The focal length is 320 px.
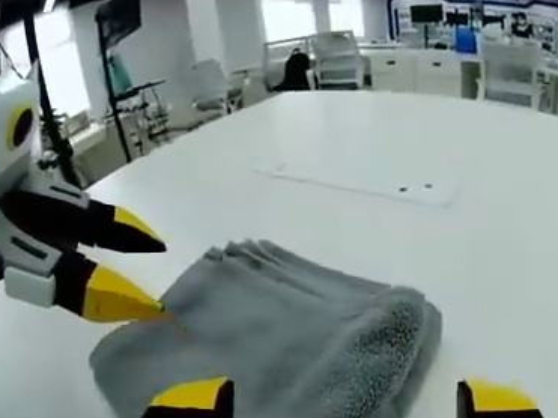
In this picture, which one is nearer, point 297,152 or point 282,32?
point 297,152

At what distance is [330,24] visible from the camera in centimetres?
555.6

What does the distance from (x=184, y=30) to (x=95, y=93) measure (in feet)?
5.42

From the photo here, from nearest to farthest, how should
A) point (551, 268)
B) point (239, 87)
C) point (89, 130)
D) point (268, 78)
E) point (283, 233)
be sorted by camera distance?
1. point (551, 268)
2. point (283, 233)
3. point (89, 130)
4. point (268, 78)
5. point (239, 87)

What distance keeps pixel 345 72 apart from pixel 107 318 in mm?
2923

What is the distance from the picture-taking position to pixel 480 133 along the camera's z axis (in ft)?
1.64

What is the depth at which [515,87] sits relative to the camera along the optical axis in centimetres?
174.5

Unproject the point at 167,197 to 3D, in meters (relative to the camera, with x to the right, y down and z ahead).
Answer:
(-0.184, -0.022, 0.503)

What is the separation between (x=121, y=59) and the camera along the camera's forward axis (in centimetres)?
158.2

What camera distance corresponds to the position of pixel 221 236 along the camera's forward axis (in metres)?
0.36

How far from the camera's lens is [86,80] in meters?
3.68

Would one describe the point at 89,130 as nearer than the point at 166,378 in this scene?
No

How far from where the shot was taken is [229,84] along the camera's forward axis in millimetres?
3659

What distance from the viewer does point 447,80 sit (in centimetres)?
214.8

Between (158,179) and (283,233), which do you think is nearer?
(283,233)

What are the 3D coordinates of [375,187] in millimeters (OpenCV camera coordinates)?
(119, -29, 385)

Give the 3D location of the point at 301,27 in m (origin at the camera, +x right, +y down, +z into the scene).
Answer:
(0.278, -3.404, 5.259)

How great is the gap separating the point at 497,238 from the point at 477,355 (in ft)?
0.46

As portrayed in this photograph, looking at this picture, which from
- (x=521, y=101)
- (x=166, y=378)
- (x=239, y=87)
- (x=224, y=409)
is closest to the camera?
(x=224, y=409)

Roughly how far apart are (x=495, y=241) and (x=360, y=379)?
21.6 cm

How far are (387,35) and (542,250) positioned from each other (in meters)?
7.16

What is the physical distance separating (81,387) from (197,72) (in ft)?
12.24

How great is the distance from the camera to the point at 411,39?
474.4 cm
